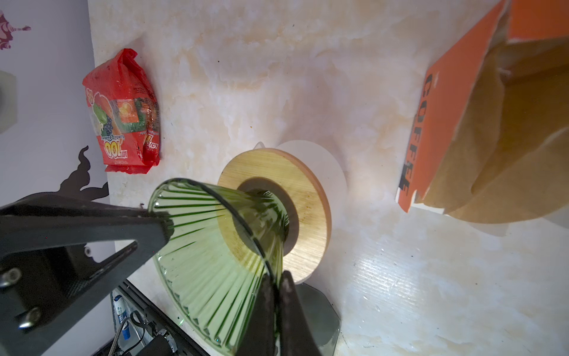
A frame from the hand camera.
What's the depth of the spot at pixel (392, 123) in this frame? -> 18.4 cm.
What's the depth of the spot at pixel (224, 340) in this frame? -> 11.2 cm.
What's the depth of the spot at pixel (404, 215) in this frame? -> 19.2 cm.
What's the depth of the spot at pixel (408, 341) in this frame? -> 21.0 cm.
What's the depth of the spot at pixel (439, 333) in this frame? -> 19.4 cm.
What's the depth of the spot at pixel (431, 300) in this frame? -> 19.3 cm.
